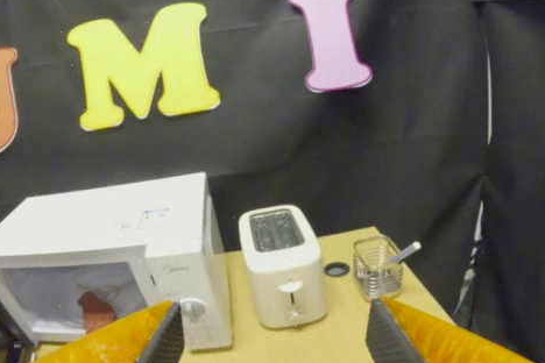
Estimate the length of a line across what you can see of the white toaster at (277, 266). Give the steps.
True span ≈ 11.7 cm
Endpoints: (248, 273), (320, 258)
Apparent span = sqrt((320 - 248)^2 + (273 - 258)^2) = 74 px
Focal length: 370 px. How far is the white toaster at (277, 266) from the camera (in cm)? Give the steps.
Depth = focal length * true span / apparent span = 370 * 11.7 / 74 = 58.5 cm
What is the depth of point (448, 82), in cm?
91.5
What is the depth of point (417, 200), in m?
1.016
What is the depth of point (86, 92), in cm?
85.3
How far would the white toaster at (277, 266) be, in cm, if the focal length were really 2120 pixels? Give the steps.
Depth = focal length * true span / apparent span = 2120 * 11.7 / 74 = 335.2 cm
